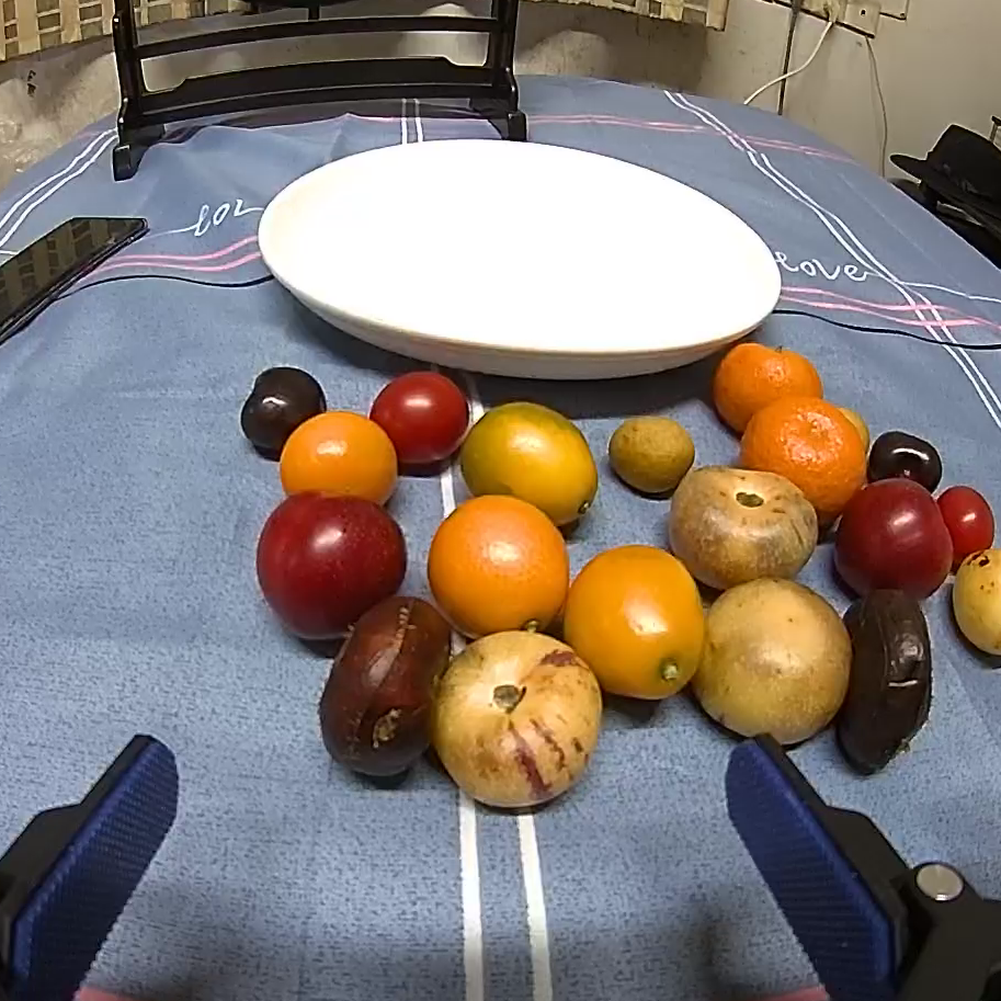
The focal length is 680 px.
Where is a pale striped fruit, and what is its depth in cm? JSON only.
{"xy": [518, 716], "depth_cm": 13.9}
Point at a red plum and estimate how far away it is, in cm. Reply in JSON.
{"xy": [330, 565], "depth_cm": 16.1}
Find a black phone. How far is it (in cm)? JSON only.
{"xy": [25, 287], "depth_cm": 30.6}
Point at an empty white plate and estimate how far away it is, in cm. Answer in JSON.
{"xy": [521, 260], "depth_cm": 32.6}
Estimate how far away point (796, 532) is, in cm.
17.3
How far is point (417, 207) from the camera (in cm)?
35.9
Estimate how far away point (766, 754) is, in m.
0.097
